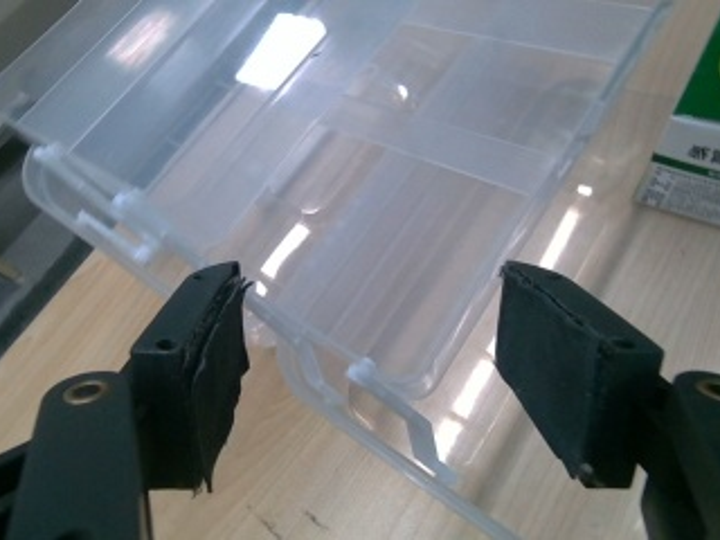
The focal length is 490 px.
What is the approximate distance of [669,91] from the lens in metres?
0.358

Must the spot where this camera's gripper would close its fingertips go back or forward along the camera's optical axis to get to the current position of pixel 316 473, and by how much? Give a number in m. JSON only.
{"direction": "forward", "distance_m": 0.178}

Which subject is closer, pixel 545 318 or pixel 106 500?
pixel 106 500

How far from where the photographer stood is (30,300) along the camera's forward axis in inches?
48.85

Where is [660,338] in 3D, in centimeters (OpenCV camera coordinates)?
(16.6, 3.8, 28.3)

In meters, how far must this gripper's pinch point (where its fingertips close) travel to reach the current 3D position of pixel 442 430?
0.199

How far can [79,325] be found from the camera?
0.388m

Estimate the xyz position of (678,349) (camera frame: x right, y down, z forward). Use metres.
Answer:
(0.173, 0.044, 0.278)

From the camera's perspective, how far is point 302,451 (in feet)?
0.985

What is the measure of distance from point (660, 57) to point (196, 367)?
42.3cm

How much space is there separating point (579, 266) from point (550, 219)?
0.039 meters

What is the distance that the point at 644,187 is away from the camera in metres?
0.305

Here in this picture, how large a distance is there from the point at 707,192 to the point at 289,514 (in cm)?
29.8

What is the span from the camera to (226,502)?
0.296 m

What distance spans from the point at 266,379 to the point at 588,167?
0.860 ft

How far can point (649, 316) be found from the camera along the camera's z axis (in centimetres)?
29.0

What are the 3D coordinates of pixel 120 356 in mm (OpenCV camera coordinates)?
(-185, 67, 363)

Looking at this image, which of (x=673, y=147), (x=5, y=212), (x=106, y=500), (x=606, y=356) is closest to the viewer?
(x=106, y=500)

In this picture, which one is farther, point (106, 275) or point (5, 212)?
point (5, 212)

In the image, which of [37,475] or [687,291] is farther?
[687,291]

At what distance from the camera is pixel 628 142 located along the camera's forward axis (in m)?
0.346

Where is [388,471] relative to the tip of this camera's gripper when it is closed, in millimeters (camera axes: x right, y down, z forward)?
(15, 109, 170)

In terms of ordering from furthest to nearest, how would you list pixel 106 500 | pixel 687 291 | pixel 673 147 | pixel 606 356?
pixel 687 291 → pixel 673 147 → pixel 606 356 → pixel 106 500

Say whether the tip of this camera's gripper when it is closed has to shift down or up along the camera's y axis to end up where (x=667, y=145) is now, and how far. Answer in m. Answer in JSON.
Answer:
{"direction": "up", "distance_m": 0.073}

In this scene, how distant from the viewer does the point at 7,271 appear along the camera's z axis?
125.2 centimetres

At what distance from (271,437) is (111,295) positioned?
0.637ft
